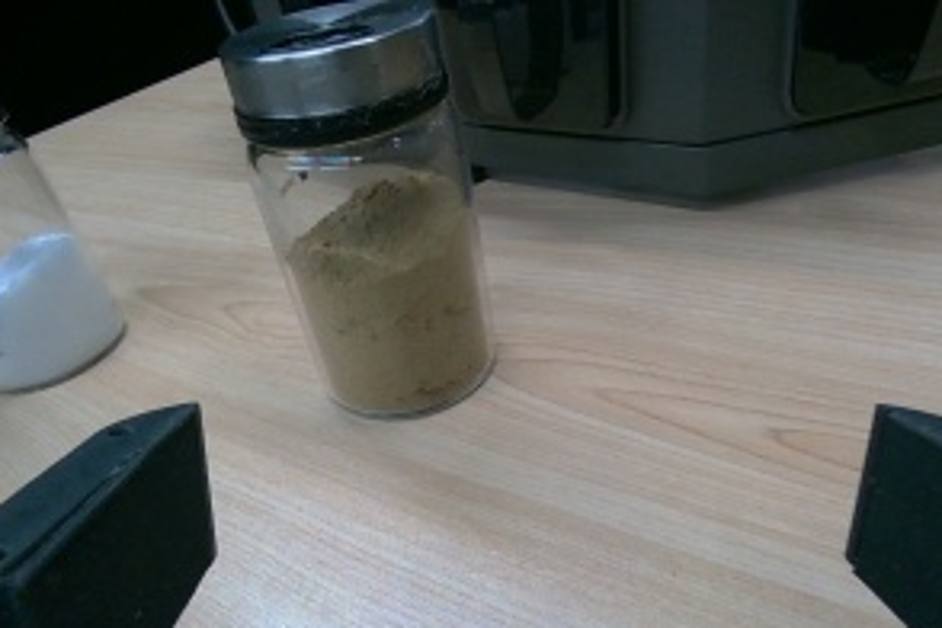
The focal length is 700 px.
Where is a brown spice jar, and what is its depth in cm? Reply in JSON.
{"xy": [373, 241], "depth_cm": 16.7}
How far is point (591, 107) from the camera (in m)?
0.26
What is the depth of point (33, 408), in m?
0.24
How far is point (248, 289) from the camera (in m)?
0.28
